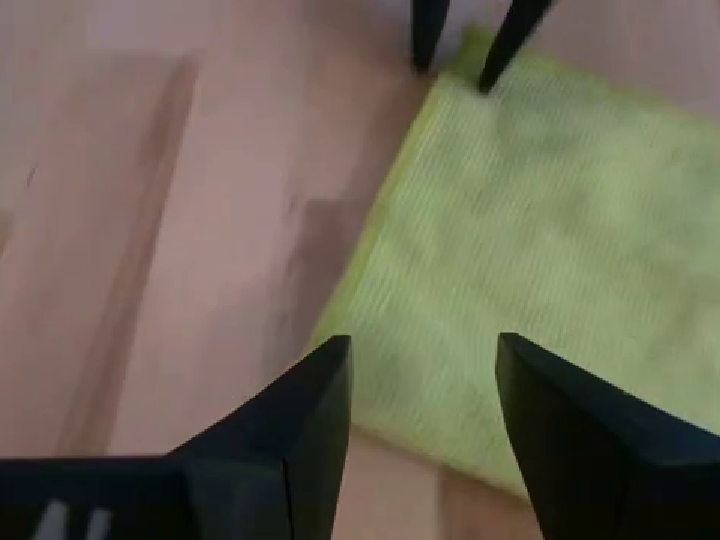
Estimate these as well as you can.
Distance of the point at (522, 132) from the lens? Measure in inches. 7.1 inches
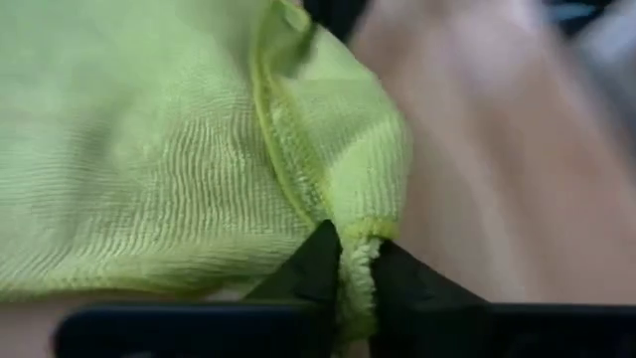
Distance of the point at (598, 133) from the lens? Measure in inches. 6.2 inches
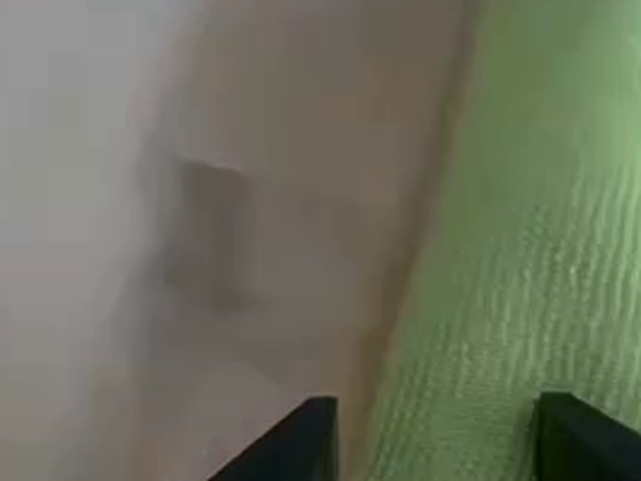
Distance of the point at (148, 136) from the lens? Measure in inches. 5.3 inches
